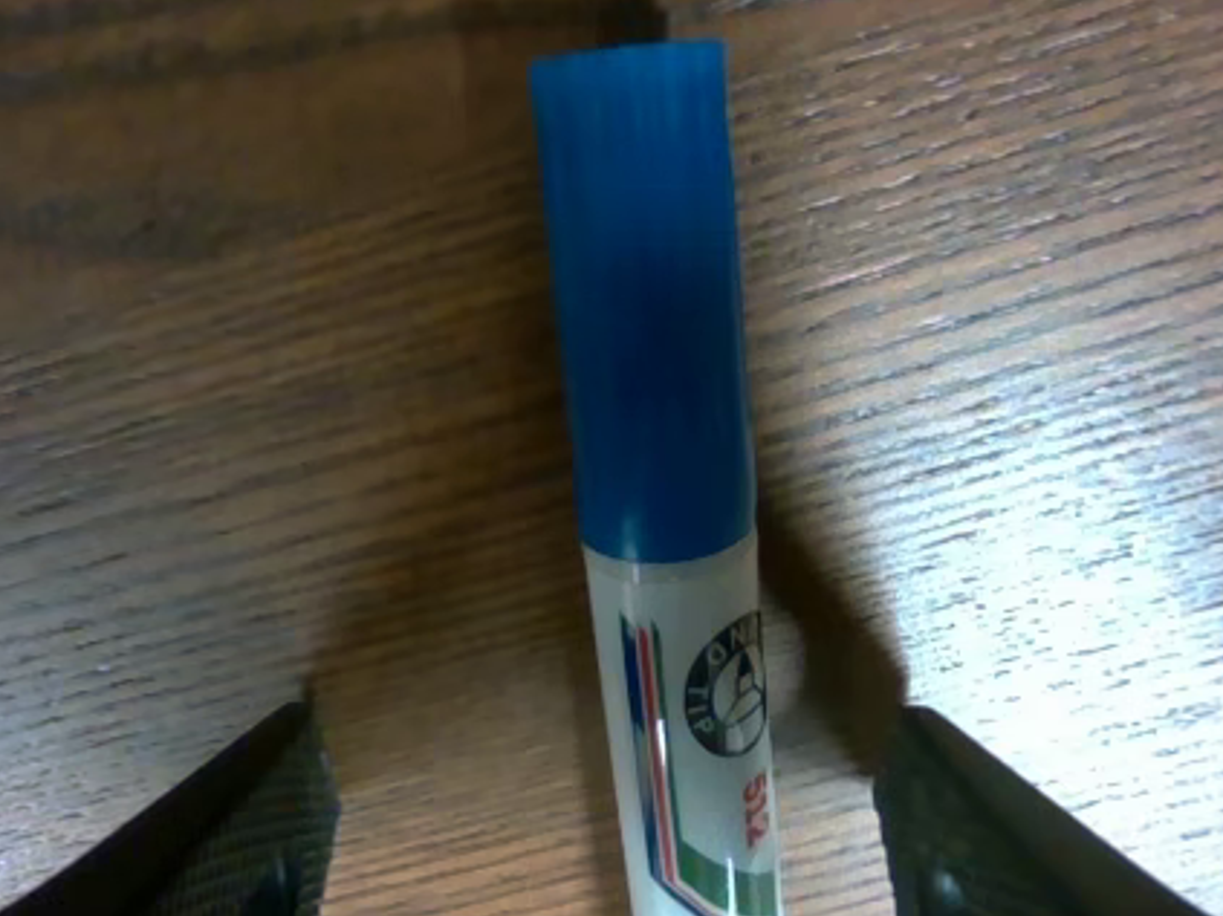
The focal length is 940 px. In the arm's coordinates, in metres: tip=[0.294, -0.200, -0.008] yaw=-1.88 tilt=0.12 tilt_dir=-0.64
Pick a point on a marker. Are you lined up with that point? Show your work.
Marker: at (634, 99)
Spot straight below the gripper: (608, 748)
Gap right in the picture ≈ 0.001 m
Gap up in the picture ≈ 0.062 m
Picture right, in the arm's axes = (cos(yaw), sin(yaw)) = (cos(-1.88), sin(-1.88)) = (-0.304, -0.953)
Picture up, in the arm's axes = (-sin(yaw), cos(yaw)) = (0.953, -0.304)
Move = gap right · picture right + gap up · picture up = 0.001 · (-0.304, -0.953) + 0.062 · (0.953, -0.304) = (0.059, -0.020) m
Target = tip + move = (0.294, -0.200) + (0.059, -0.020) = (0.353, -0.220) m
Distance to move = √(0.059² + (-0.020)²) = 0.062 m
Lined up (within 0.02 m)? 0.062 ≥ 0.02, so no
